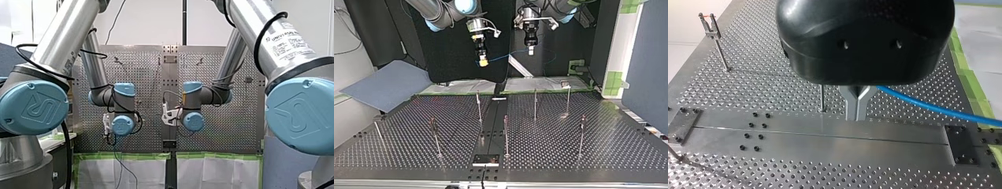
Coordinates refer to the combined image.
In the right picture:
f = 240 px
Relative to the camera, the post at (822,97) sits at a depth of 0.562 meters.
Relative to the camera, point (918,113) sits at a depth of 0.592 meters.
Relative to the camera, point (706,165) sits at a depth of 0.483 meters.
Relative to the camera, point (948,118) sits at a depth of 0.585 meters.
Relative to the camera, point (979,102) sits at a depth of 0.631 meters.
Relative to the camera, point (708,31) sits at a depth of 0.590 meters.
